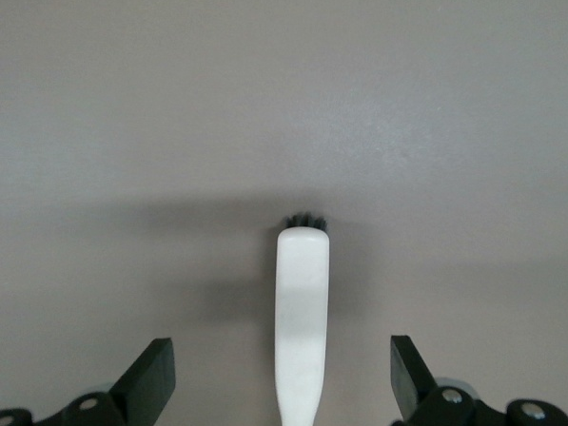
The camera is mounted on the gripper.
Question: Which ways, and how much each, should the gripper shift so its fingertips land on the brush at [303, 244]?
a) right: 0.9 centimeters / down: 2.2 centimeters / forward: 10.5 centimeters
b) right: 0.9 centimeters / up: 2.2 centimeters / forward: 10.5 centimeters
Answer: b)

